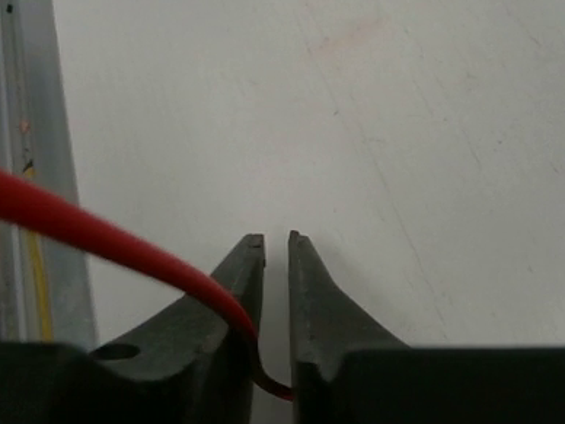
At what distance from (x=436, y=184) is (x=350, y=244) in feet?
0.099

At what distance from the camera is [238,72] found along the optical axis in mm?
193

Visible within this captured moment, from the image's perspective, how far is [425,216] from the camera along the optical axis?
0.160 m

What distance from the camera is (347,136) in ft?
0.573

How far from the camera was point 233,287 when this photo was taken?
0.351ft

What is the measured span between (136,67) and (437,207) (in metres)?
0.117

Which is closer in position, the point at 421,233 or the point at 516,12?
the point at 421,233

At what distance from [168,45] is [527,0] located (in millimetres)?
124

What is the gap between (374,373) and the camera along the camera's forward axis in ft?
0.108

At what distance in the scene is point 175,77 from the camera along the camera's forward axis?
0.197 metres

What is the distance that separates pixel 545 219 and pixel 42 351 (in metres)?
0.146

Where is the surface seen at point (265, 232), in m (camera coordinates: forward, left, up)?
(0.168, 0.005, -0.006)

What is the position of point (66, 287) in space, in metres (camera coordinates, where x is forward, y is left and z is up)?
(0.180, 0.067, -0.023)

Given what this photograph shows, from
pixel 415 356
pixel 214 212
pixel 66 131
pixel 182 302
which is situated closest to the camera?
pixel 415 356

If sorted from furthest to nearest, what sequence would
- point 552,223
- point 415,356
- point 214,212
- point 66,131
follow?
point 66,131 → point 214,212 → point 552,223 → point 415,356

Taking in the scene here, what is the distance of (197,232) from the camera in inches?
6.82

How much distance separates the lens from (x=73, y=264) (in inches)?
7.18

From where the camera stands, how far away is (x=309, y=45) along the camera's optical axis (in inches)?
7.50

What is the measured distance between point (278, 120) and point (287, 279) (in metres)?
0.052

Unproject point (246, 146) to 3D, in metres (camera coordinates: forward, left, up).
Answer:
(0.181, 0.011, 0.021)

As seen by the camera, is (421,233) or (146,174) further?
(146,174)

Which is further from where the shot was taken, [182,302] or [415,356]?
[182,302]

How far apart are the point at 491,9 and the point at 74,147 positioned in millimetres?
146
